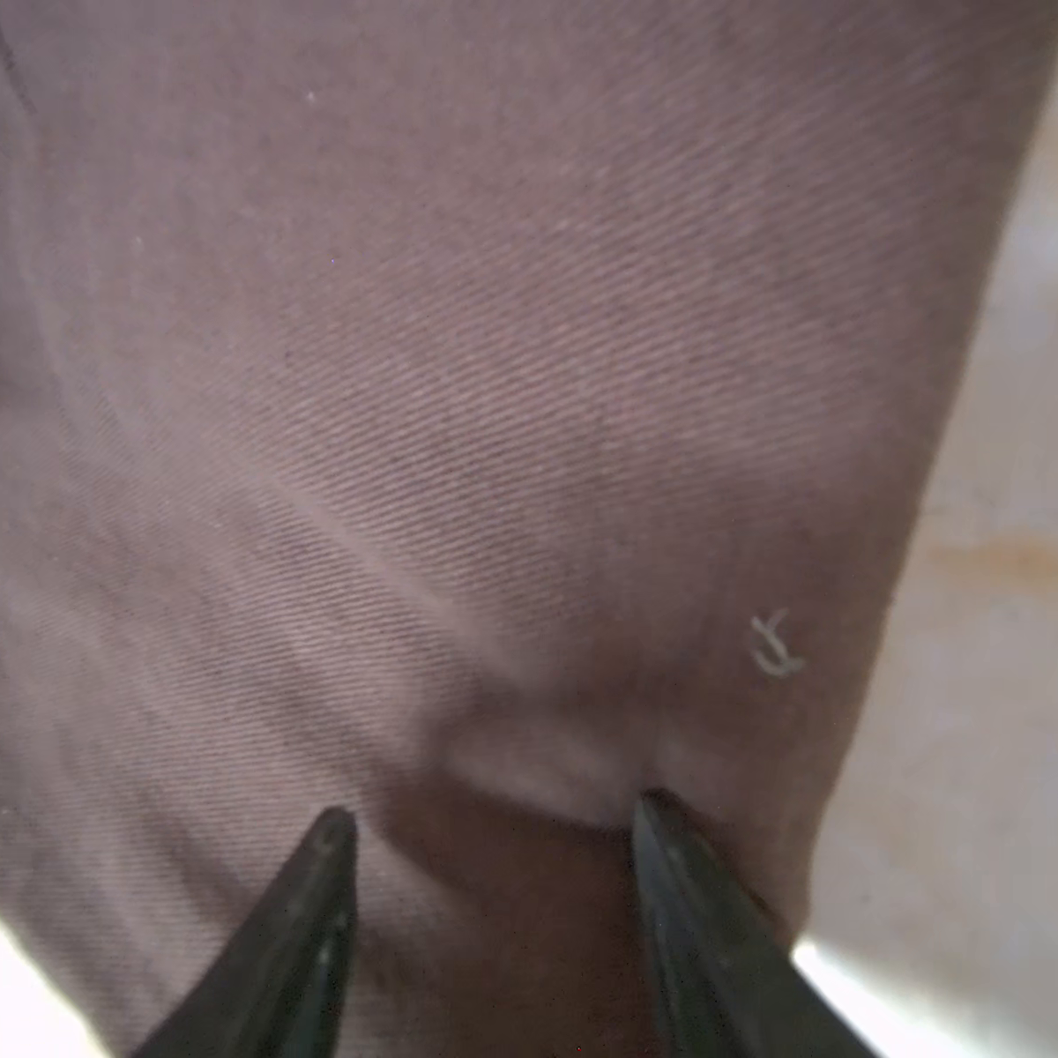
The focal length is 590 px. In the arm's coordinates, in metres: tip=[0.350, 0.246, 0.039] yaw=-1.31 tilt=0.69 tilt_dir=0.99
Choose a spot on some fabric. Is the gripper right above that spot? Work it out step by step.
Fabric: at (369, 366)
Where the gripper would land: (522, 826)
Offset right in the picture ≈ -0.013 m
Offset up in the picture ≈ 0.073 m
Picture right, in the arm's axes = (cos(yaw), sin(yaw)) = (cos(-1.31), sin(-1.31)) = (0.258, -0.966)
Picture up, in the arm's axes = (-sin(yaw), cos(yaw)) = (0.966, 0.258)
Move = offset right × picture right + offset up × picture up = -0.013 × (0.258, -0.966) + 0.073 × (0.966, 0.258) = (0.067, 0.031) m
New position = tip + move = (0.350, 0.246) + (0.067, 0.031) = (0.417, 0.277) m
Length of the move = √(0.067² + 0.031²) = 0.074 m
Lined up (within 0.02 m)? 0.074 ≥ 0.02, so no
